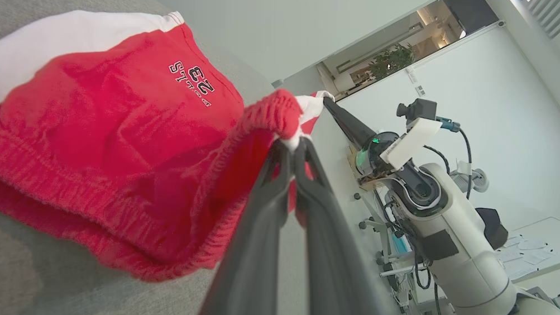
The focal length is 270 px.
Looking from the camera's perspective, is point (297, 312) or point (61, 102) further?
point (297, 312)

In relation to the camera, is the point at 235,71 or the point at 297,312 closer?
the point at 297,312

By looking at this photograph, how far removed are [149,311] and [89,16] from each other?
0.751ft

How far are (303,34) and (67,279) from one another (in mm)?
986

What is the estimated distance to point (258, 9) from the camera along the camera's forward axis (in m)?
0.784

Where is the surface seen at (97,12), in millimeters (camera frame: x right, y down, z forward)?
(-160, -127, 225)

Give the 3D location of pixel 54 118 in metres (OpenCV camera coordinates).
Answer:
(-0.139, -0.024, 0.165)

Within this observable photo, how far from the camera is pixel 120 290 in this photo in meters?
0.166

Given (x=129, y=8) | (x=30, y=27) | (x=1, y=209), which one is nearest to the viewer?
(x=1, y=209)

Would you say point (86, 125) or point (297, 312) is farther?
point (297, 312)

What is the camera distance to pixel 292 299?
0.339 metres

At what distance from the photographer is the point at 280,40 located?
951 mm

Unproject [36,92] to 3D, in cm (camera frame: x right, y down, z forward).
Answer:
(-14.7, -3.9, 15.8)

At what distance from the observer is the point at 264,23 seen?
0.846 m

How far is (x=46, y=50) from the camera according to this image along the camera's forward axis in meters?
0.173

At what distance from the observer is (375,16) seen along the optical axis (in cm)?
99.7

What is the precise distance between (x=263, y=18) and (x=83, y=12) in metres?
0.703

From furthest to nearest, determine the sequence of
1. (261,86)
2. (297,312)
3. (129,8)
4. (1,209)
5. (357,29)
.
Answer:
(357,29)
(261,86)
(297,312)
(129,8)
(1,209)

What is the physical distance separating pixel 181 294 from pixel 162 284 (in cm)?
1.9

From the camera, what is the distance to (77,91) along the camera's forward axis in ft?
0.604

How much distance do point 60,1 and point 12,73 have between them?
9.4cm

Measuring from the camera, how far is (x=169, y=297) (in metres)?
0.194

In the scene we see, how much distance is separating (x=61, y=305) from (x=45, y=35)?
0.552ft
